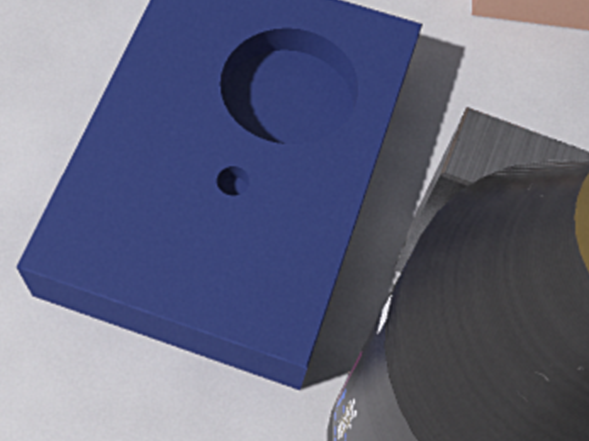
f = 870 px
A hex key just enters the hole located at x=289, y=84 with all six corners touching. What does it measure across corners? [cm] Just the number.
4.1
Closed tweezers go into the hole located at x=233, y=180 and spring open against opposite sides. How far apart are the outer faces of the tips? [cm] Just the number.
0.9
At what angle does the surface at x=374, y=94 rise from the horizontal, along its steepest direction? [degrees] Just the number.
0
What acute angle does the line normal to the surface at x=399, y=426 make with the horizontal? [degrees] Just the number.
0
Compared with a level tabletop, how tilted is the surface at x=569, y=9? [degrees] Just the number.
90
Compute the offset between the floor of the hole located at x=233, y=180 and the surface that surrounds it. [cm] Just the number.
0.6
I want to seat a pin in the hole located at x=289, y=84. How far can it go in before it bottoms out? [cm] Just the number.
1.1
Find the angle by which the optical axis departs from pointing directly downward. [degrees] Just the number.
26
